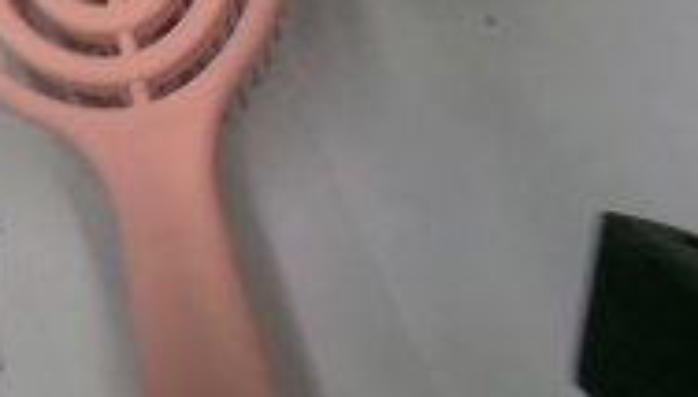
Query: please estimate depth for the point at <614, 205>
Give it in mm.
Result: Approximately 194 mm.
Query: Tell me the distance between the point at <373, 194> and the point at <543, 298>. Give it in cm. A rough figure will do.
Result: They're about 4 cm apart.
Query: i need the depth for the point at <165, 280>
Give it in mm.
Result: It's 141 mm away.
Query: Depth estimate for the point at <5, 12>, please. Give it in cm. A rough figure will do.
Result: It's about 14 cm away.
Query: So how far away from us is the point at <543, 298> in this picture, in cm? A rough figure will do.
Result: Estimated at 19 cm.
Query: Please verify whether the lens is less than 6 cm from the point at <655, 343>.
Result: no
